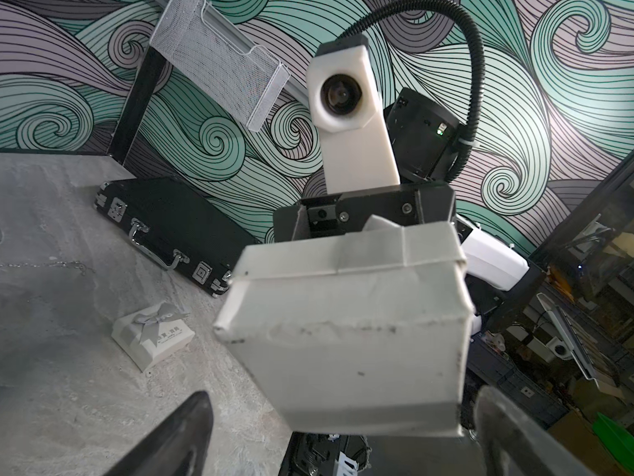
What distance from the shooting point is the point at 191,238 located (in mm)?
584

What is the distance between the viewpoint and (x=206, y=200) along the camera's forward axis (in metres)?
0.74

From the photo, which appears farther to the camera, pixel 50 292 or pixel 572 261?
pixel 572 261

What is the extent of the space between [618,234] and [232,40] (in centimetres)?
91.2

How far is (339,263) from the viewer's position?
86 mm

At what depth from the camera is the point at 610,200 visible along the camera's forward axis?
1.843 feet

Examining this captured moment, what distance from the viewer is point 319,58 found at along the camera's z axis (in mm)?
144

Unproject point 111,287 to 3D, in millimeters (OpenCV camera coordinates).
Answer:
(-324, 75, 481)

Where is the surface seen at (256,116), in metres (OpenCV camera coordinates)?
(-0.132, -0.256, 0.647)

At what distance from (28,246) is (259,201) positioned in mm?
432

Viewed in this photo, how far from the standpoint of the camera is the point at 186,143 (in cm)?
78.2

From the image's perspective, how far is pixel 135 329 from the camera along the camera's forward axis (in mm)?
404

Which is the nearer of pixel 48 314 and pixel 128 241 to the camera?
pixel 48 314

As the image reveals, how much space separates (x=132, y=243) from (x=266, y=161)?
0.34 m

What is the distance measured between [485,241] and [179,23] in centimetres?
74.9

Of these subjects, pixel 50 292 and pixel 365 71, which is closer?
pixel 365 71

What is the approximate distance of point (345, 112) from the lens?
0.505 ft
